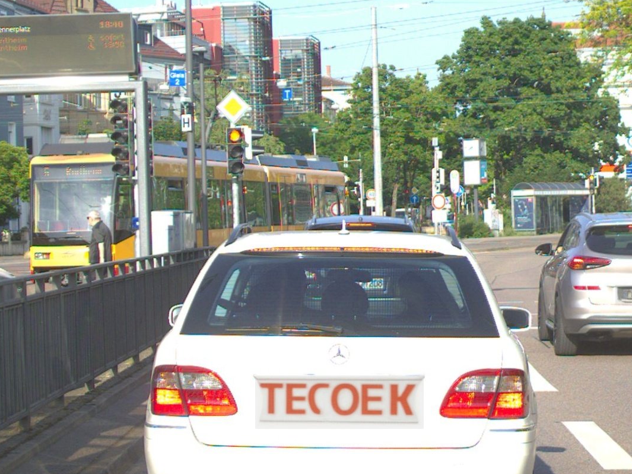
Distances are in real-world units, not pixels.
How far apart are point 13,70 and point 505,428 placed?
515 inches

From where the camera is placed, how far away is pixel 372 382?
8.81m

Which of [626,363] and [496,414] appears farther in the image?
[626,363]

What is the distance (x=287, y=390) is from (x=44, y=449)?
4073 millimetres

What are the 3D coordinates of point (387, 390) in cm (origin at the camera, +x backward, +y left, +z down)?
(-845, -30, 63)

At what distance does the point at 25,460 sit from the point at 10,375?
55cm

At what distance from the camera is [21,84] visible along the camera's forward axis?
20684mm

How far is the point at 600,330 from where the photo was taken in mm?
22438

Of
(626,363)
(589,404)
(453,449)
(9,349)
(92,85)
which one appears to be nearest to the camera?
(453,449)

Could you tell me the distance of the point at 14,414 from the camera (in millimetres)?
11935

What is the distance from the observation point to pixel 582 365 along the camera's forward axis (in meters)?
21.8

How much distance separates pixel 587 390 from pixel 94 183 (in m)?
31.1

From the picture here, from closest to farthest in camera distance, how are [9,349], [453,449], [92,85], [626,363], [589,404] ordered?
1. [453,449]
2. [9,349]
3. [589,404]
4. [92,85]
5. [626,363]

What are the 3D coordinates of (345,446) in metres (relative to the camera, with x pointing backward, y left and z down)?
(-8.38, -0.12, 0.86)

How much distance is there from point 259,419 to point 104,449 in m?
4.30

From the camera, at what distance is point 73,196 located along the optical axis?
46.8 m

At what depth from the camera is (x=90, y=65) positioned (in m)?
20.6

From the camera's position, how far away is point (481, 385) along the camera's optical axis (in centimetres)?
838

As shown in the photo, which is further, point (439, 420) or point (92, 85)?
point (92, 85)

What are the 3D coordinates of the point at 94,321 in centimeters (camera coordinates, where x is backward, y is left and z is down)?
(-1513, 164, 62)

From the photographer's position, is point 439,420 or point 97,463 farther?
point 97,463

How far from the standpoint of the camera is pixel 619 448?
1385cm

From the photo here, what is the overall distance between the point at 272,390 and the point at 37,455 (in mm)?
3657
